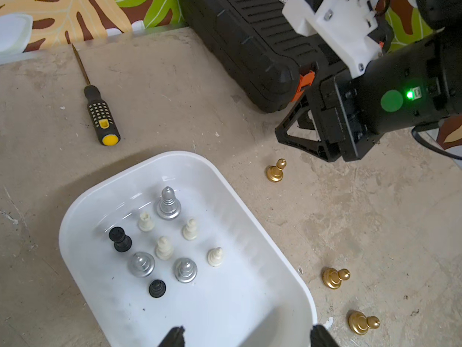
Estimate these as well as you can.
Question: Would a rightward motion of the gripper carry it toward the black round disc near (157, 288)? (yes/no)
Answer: No

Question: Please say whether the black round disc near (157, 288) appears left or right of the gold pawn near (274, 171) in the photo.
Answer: Left

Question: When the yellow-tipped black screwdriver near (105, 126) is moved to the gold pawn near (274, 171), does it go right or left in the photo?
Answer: Right

